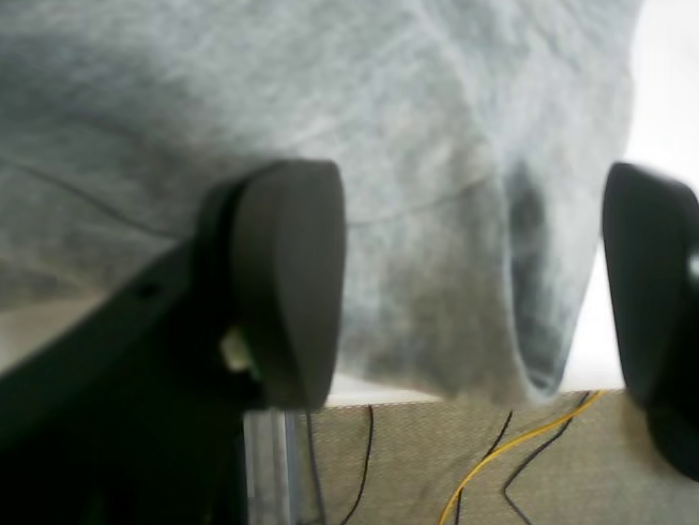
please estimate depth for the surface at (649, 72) about 5.5 in
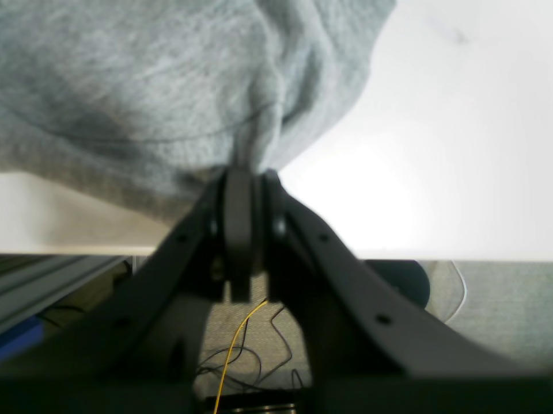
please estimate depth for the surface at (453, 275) about 38.2 in
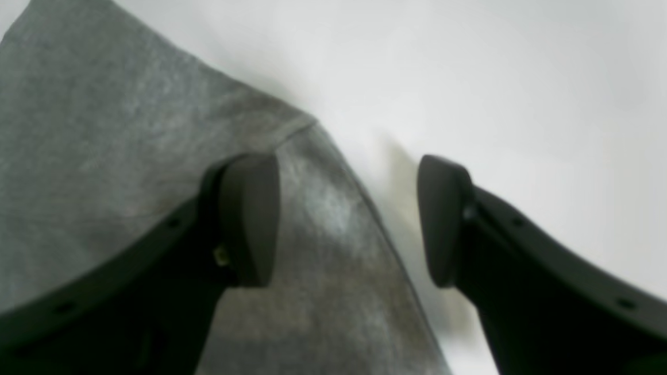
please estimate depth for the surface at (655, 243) about 5.4 in
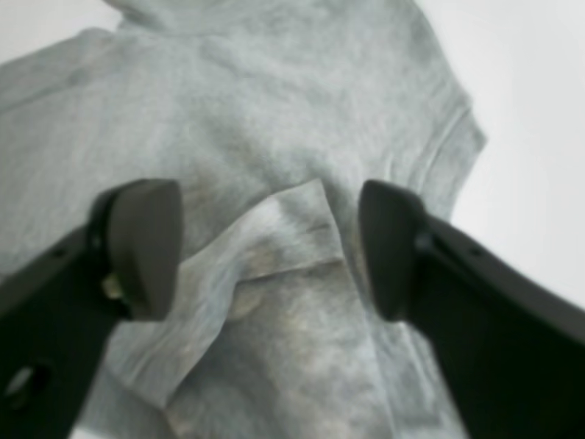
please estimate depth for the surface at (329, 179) about 9.7 in
